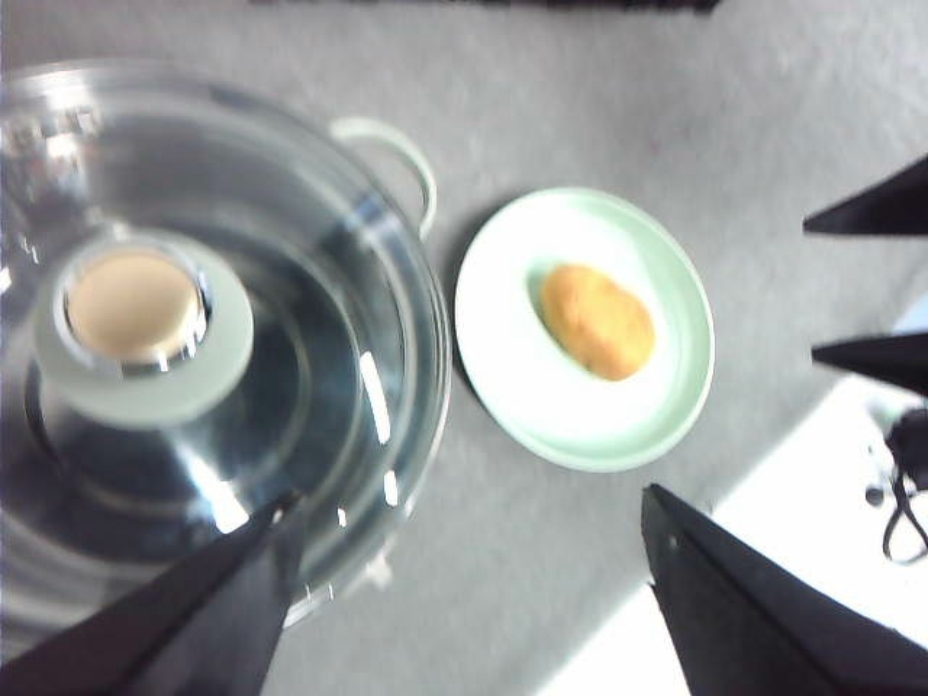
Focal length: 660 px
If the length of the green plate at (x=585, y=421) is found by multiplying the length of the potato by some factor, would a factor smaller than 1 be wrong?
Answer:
yes
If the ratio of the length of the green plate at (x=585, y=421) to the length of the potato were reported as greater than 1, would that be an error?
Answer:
no
